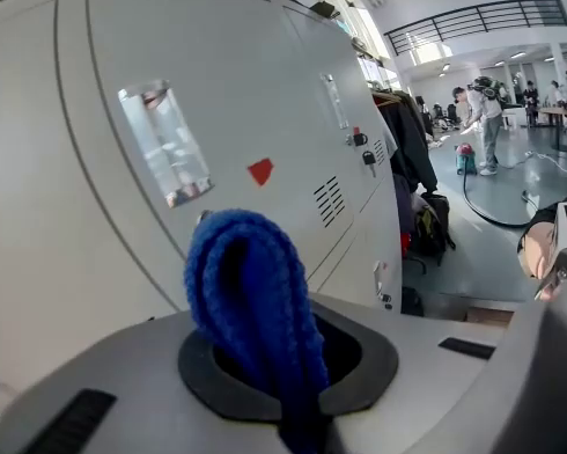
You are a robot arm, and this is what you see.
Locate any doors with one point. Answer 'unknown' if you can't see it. [234, 110]
